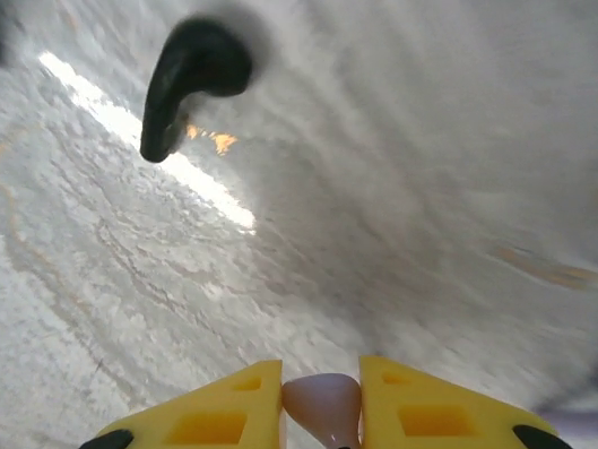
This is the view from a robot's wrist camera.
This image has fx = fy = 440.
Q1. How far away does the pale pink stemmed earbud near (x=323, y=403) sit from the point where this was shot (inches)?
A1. 3 in

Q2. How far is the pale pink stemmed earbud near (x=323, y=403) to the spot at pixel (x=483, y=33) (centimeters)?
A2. 8 cm

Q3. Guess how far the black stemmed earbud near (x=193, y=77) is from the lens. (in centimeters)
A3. 8 cm

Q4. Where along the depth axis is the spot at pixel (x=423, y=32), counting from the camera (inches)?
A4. 3 in

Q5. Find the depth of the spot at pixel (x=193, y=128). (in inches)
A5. 4 in

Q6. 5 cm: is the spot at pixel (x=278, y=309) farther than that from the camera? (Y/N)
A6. Y

